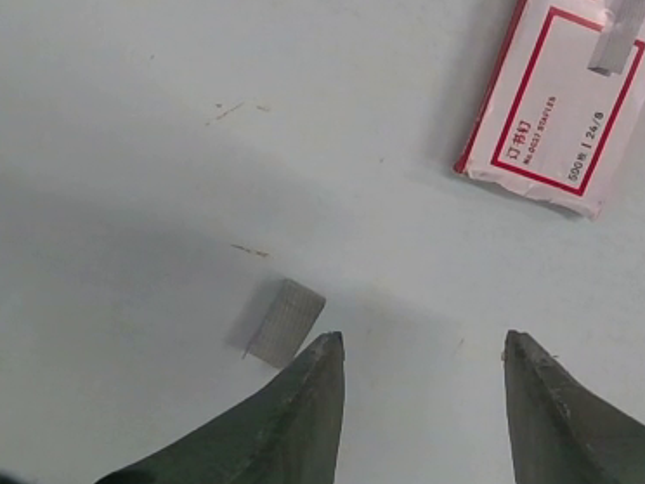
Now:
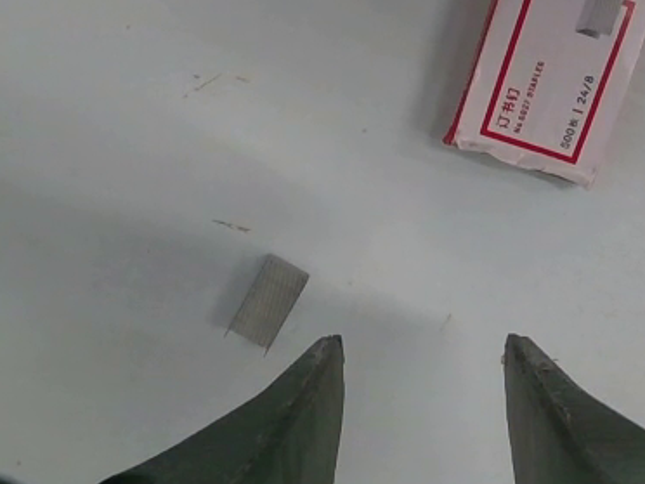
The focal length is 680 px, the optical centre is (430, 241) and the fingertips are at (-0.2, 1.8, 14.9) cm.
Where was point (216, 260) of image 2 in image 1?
[234, 283]
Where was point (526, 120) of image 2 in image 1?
[535, 152]
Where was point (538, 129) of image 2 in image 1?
[547, 161]
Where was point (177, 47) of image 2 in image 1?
[200, 77]
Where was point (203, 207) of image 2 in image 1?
[223, 231]
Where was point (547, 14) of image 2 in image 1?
[560, 52]
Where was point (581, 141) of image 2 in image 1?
[588, 174]
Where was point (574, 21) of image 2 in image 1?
[586, 59]
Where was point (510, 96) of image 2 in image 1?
[521, 129]
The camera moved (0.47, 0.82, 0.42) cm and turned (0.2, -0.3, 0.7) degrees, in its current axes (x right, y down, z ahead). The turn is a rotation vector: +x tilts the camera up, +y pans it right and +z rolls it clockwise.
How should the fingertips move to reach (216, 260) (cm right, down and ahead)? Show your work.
Same point in image 1: (234, 283)
Lens distortion: small
Without the rotation = (234, 283) rotated by (-0.2, 0.3, -0.7) degrees = (238, 288)
Disparity in y = 288 − 260 = 28 px
Pixels from centre = 288 − 241 = 47 px
Depth = (focal length × move down − pixels from centre × move ahead) / disparity = (680 × 0.82 − 47 × 0.42) / 28 = (557.6 − 19.74) / 28 = 537.86 / 28 = 19.2 cm
Right of the camera = (x − centre x) × depth / focal length = (216 − 430) × 19.2 / 680 = -6.0 cm
Down from the camera = (y − centre y) × depth / focal length = (260 − 241) × 19.2 / 680 = 0.5 cm
From the fingertips = (right, down, depth) − fingertips = (-6.0, 0.5, 19.2) − (-0.2, 1.8, 14.9) = (-5.8, -1.3, 4.3) cm
Would closing now pinch that exact spot? no
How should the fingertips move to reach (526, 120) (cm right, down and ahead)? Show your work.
Same point in image 1: (535, 152)
Lens distortion: small
Without the rotation = (535, 152) rotated by (-0.2, 0.3, -0.7) degrees = (538, 153)
Disparity in y = 153 − 120 = 33 px
Pixels from centre = 153 − 241 = -88 px
Depth = (focal length × move down − pixels from centre × move ahead) / disparity = (680 × 0.82 − (-88) × 0.42) / 33 = (557.6 − (-36.96)) / 33 = 594.56 / 33 = 18.0 cm
Right of the camera = (x − centre x) × depth / focal length = (526 − 430) × 18.0 / 680 = 2.5 cm
Down from the camera = (y − centre y) × depth / focal length = (120 − 241) × 18.0 / 680 = -3.2 cm
From the fingertips = (right, down, depth) − fingertips = (2.5, -3.2, 18.0) − (-0.2, 1.8, 14.9) = (2.7, -5.0, 3.1) cm
Would closing now pinch that exact spot? no
